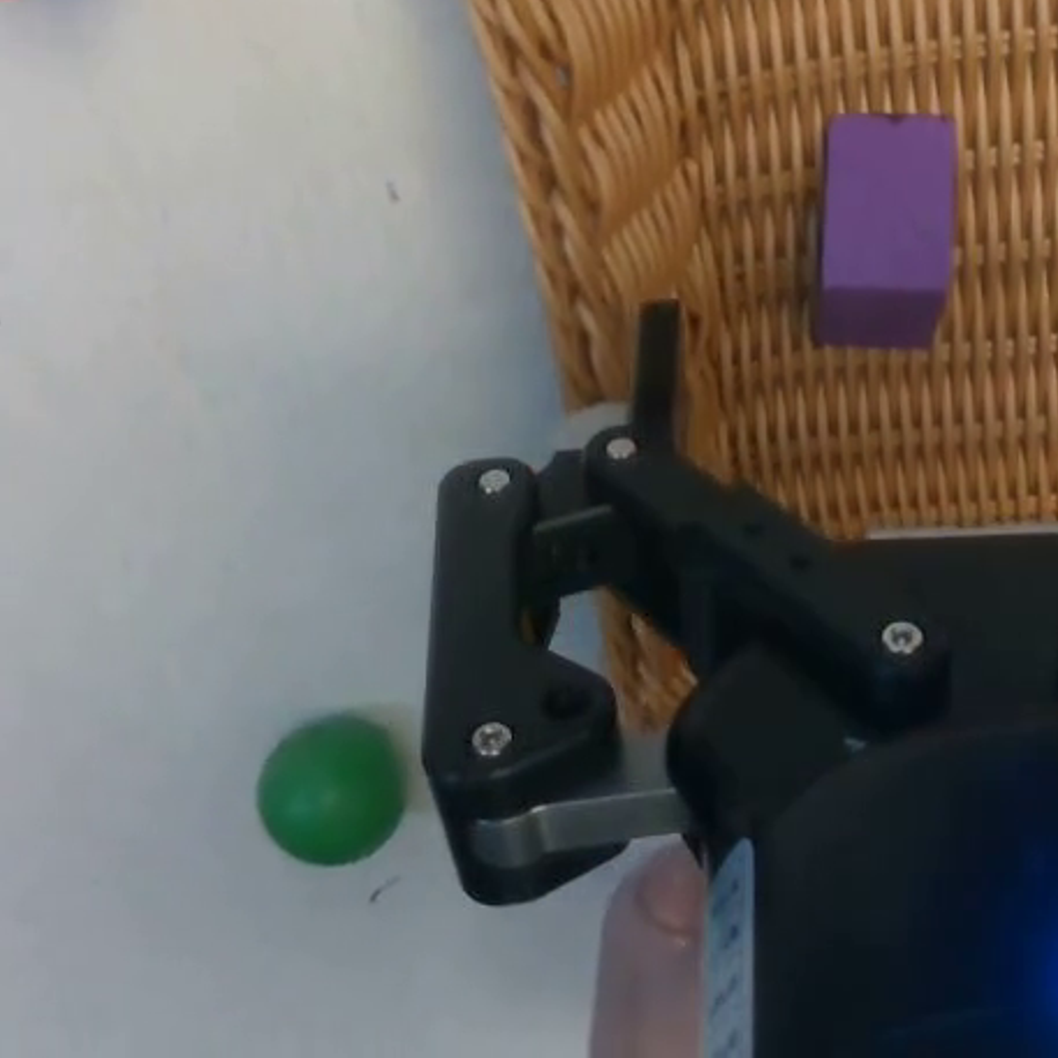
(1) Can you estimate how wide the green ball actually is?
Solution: ~0.045 m.
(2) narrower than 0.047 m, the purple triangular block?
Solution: Yes.
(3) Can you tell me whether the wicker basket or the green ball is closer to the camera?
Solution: The wicker basket.
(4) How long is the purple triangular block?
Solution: ~0.057 m.
